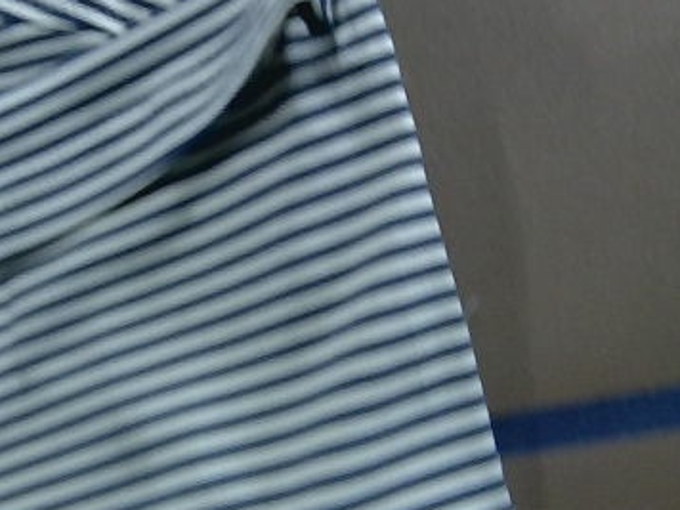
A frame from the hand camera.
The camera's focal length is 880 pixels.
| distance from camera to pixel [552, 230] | 8.1 in. |
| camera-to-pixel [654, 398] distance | 7.9 in. |
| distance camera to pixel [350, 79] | 8.2 in. |
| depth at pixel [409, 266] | 8.0 in. |
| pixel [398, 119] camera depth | 8.1 in. |
